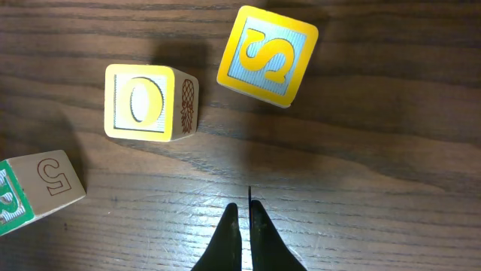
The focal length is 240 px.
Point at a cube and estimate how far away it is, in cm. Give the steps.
Position in the image: (40, 185)
Opposite edges: (17, 157), (43, 216)
Apparent span = sqrt((43 - 17)^2 + (216 - 157)^2) = 64 px
True span: about 3.0 cm
Distance from the camera = focal length * true span / apparent span = 240 * 3.0 / 64 = 11.2 cm
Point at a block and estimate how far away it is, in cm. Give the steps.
Position in the image: (269, 48)
Opposite edges: (252, 96), (281, 16)
Apparent span = sqrt((281 - 252)^2 + (96 - 16)^2) = 85 px
True span: about 3.0 cm
Distance from the camera = focal length * true span / apparent span = 240 * 3.0 / 85 = 8.5 cm
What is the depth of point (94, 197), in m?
0.138
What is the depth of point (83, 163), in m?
0.137
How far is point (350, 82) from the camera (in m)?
0.112
